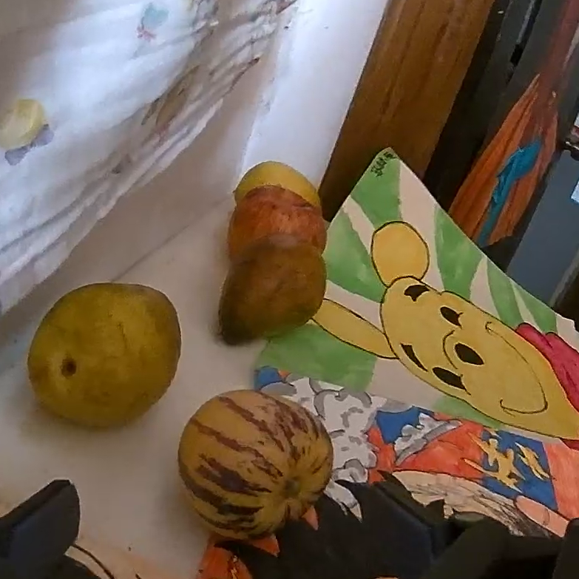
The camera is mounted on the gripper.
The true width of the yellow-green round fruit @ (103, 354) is 2 inches.
